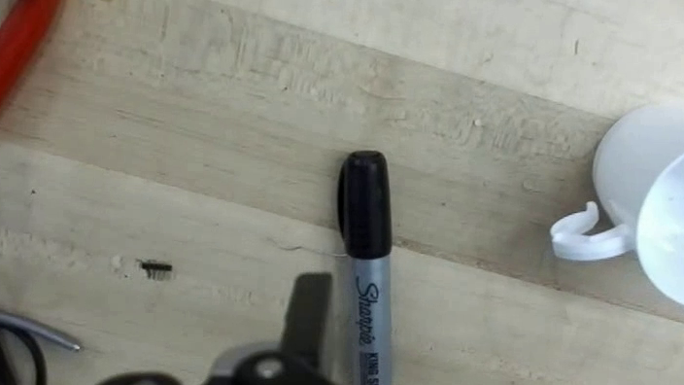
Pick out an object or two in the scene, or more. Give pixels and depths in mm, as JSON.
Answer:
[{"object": "marker", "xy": [368, 274], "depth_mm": 346}]

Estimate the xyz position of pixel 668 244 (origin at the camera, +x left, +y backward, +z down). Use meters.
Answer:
(-0.155, -0.326, 0.024)

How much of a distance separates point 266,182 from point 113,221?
82 mm

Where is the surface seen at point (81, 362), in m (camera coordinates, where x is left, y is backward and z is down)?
(0.142, -0.398, 0.093)

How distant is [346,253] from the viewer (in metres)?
0.37

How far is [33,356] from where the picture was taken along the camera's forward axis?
0.39 metres

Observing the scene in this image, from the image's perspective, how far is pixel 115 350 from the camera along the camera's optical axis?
1.295ft

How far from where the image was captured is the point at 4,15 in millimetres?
341

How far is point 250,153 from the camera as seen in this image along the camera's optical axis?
1.162ft

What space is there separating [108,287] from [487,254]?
0.20 m

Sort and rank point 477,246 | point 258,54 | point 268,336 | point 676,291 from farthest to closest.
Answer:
1. point 268,336
2. point 477,246
3. point 258,54
4. point 676,291

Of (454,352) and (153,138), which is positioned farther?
(454,352)

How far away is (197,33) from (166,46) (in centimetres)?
1.6

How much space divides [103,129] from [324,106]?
108mm

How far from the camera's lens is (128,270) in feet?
1.24

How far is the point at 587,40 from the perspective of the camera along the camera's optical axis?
0.33 metres

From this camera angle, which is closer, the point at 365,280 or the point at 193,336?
the point at 365,280

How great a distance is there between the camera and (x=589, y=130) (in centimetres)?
33.8
